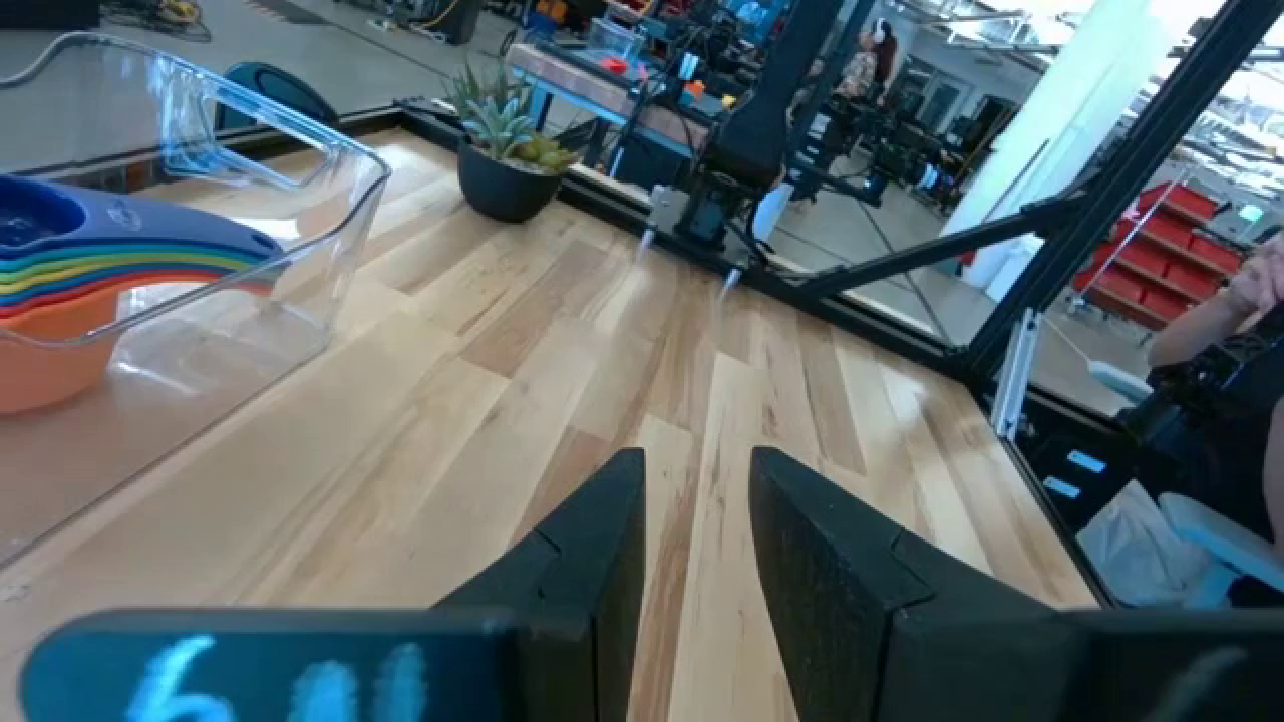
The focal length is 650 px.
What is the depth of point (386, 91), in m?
3.612
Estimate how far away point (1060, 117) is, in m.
3.611
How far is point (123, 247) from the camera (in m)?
0.256
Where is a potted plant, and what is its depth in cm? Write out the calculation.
Position in the image: (514, 163)
Opposite edges: (453, 92), (543, 205)
Span in the image = √((543 - 453)² + (205 - 92)²) = 144 px
Actual span ≈ 13.4 cm
Distance = focal length · actual span / span in the image = 650 · 13.4 / 144 = 60.5 cm
